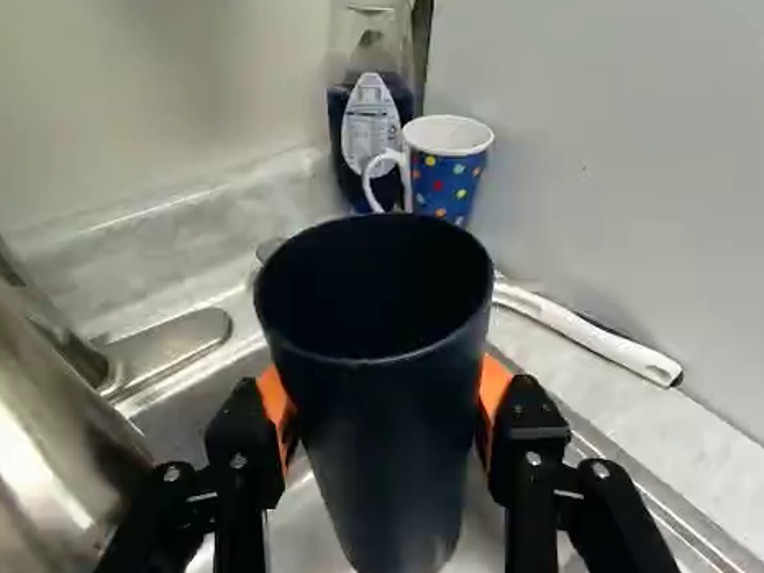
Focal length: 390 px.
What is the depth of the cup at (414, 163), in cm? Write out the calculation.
Physical size: about 10.3 cm
Edges: (373, 157), (480, 174)
Apparent size = sqrt((480 - 373)^2 + (174 - 157)^2) = 108 px
Depth = focal length * physical size / apparent size = 390 * 10.3 / 108 = 37.2 cm
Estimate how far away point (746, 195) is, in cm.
25.8
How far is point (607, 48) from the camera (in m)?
0.29
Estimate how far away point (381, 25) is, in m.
0.36
